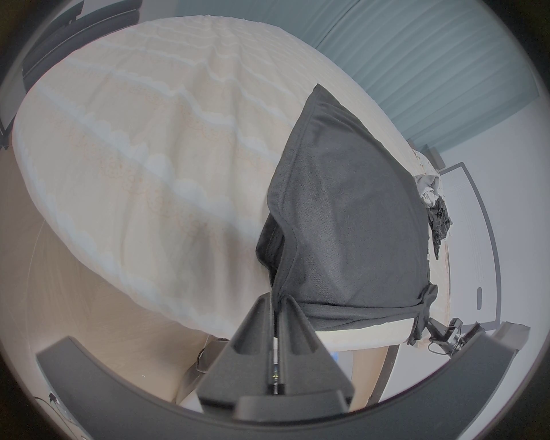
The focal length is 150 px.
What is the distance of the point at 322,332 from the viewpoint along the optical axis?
0.135m

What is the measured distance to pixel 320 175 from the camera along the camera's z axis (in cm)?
16.7

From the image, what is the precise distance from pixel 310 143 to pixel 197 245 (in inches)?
6.87

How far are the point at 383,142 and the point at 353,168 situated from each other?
1.242ft

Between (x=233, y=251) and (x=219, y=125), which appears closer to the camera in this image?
(x=233, y=251)

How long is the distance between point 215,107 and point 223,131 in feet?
0.119

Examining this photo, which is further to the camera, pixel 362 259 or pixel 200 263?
pixel 362 259

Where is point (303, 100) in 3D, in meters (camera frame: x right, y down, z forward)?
(0.051, -0.210, 0.215)

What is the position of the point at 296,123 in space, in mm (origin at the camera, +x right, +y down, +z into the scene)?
(30, -132, 180)

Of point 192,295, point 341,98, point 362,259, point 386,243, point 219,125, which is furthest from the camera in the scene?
point 341,98

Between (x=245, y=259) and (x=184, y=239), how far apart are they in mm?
45

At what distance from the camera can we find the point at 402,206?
0.949 feet

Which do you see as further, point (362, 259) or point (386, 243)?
point (386, 243)

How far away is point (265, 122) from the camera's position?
6.12 inches

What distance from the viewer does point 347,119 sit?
251 mm

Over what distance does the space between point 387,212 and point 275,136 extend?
23.8 centimetres

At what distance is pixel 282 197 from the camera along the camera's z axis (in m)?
0.133

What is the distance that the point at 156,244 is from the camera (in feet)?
0.261

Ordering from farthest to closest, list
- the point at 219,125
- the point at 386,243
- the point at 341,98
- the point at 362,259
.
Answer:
the point at 341,98 → the point at 386,243 → the point at 362,259 → the point at 219,125

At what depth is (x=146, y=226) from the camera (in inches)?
3.08

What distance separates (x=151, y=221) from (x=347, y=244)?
0.185 metres

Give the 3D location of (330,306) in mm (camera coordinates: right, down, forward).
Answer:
(58, 89, 136)

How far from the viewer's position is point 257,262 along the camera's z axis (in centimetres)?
11.0
